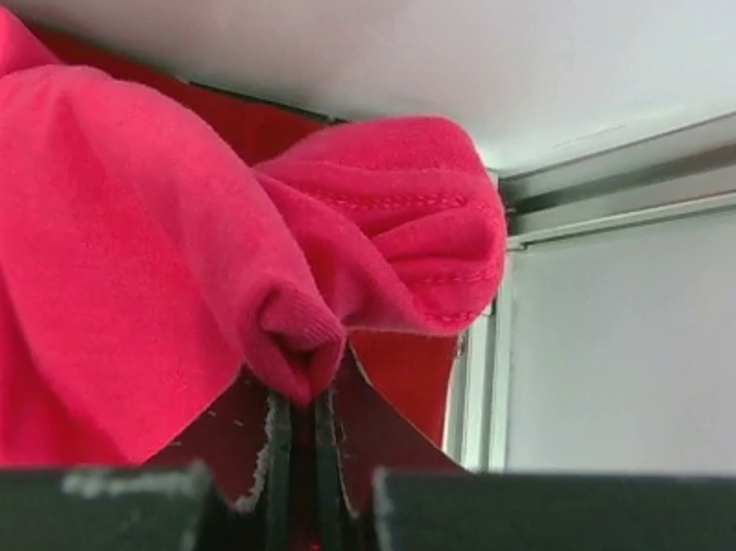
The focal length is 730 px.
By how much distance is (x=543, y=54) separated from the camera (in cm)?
23.4

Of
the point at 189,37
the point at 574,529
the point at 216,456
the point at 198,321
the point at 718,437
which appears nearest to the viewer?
the point at 574,529

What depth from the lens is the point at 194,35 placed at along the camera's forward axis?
23.4 cm

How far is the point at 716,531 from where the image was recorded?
0.034 meters

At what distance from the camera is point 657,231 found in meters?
0.305

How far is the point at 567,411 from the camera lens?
331 mm

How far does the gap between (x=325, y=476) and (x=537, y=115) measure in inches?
9.27

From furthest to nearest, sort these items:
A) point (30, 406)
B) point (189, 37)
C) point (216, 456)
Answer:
1. point (189, 37)
2. point (30, 406)
3. point (216, 456)

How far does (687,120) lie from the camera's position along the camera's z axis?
277 millimetres

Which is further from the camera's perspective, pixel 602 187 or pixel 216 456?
pixel 602 187

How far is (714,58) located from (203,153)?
0.174 meters

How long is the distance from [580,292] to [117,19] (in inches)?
8.95

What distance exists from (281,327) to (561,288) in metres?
0.259

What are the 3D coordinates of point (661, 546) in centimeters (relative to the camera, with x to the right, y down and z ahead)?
(1.3, 1.2, 3.4)

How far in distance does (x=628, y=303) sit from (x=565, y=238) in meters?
0.049

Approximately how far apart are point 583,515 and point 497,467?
326 millimetres

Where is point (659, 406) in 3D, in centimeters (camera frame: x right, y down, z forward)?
(11.3, 5.1, 29.2)

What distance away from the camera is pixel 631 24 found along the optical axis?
211 mm

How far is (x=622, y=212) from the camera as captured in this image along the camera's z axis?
31.1 centimetres

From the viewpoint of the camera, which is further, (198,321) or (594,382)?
(594,382)

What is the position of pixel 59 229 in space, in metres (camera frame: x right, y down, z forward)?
(-0.071, -0.011, 0.161)

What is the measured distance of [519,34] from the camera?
220 mm
